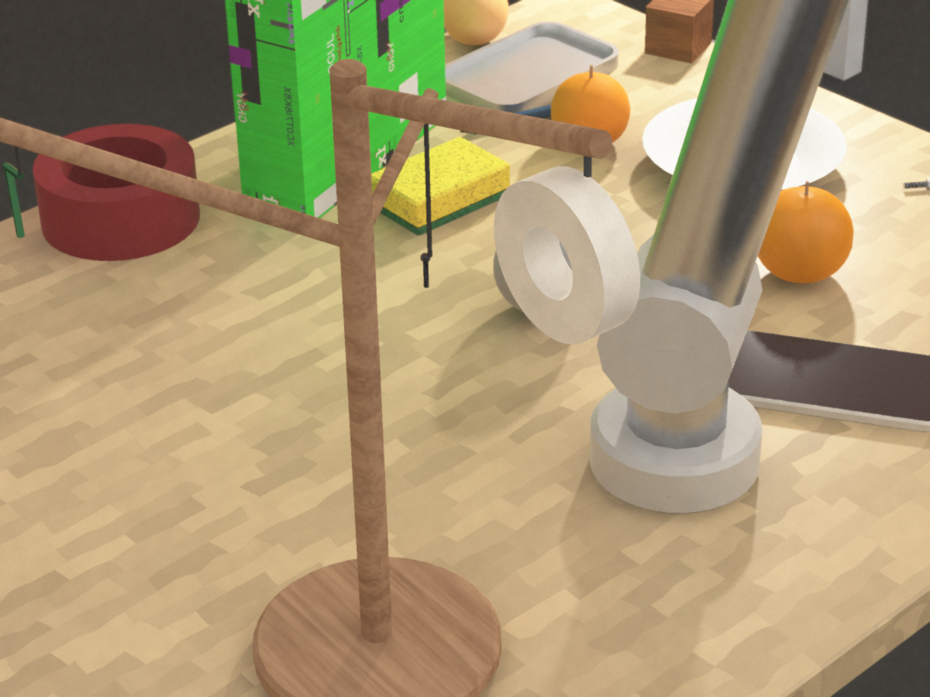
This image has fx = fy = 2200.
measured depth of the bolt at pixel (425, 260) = 1.2m
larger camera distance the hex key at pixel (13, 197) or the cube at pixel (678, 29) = the cube
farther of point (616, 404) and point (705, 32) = point (705, 32)
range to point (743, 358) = 1.4m
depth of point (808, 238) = 1.5m
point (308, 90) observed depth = 1.5m
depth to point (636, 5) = 4.0m
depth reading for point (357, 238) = 1.1m
